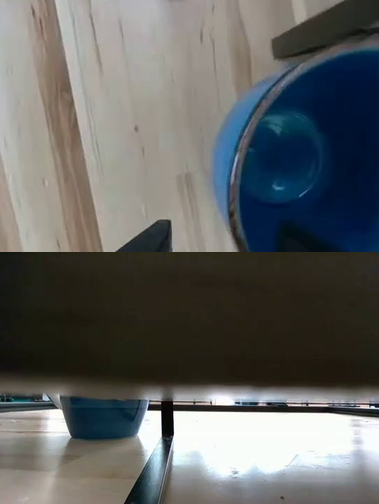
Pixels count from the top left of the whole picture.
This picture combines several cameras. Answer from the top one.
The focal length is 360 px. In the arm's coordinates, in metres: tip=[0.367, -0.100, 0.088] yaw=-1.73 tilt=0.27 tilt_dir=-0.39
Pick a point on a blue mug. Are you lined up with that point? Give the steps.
Blue mug: at (370, 161)
Going straight down, the gripper lands at: (204, 193)
Gap right in the picture: about 0.071 m
Gap up in the picture: about 0.019 m
Picture right, in the arm's axes = (cos(yaw), sin(yaw)) = (cos(-1.73), sin(-1.73)) = (-0.159, -0.987)
Picture up, in the arm's axes = (-sin(yaw), cos(yaw)) = (0.987, -0.159)
Move = gap right * picture right + gap up * picture up = 0.071 * (-0.159, -0.987) + 0.019 * (0.987, -0.159) = (0.007, -0.073) m
Target = tip + move = (0.367, -0.100) + (0.007, -0.073) = (0.374, -0.173) m
Distance to move = sqrt(0.007^2 + (-0.073)^2) = 0.073 m
Lined up (within 0.02 m)? 0.073 >= 0.02, so no
